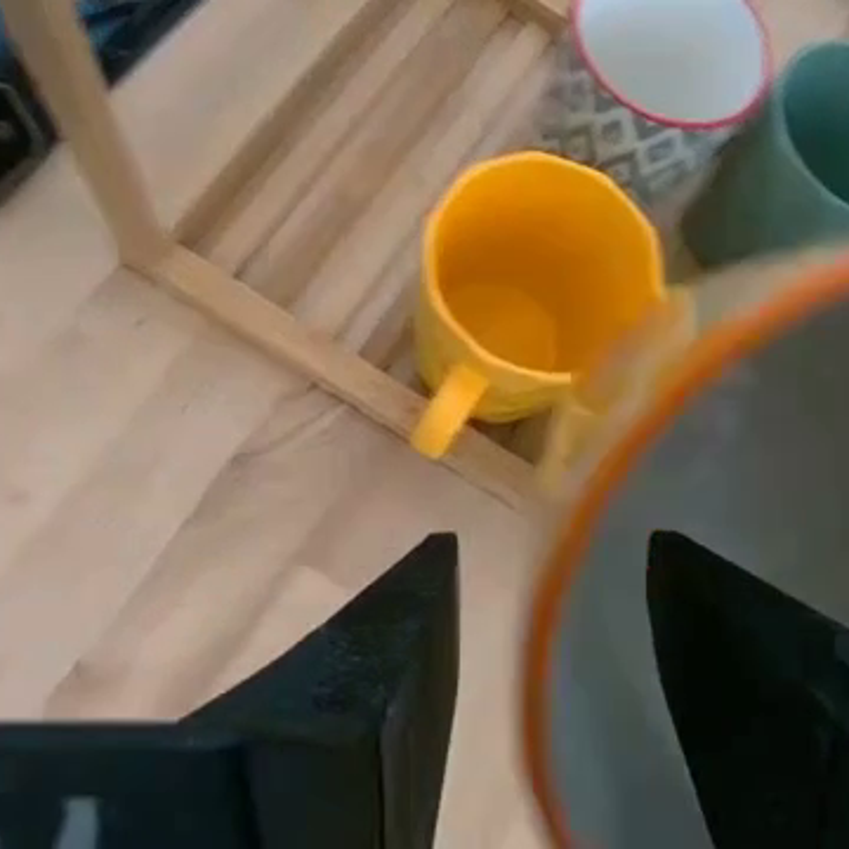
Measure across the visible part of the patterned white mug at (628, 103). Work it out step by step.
Physical size ≈ 8.5 cm
Edge pixels: (545, 103), (755, 103)
Size in pixels = 755 − 545 = 210 px
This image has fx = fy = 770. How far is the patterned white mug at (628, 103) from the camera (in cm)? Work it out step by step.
Distance from the camera = focal length × physical size / size in pixels = 770 × 8.5 / 210 = 31.2 cm
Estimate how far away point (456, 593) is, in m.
0.09
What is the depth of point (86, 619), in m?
0.30
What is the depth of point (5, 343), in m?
0.32
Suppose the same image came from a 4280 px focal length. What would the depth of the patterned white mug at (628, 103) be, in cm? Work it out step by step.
Distance from the camera = focal length × physical size / size in pixels = 4280 × 8.5 / 210 = 173.2 cm
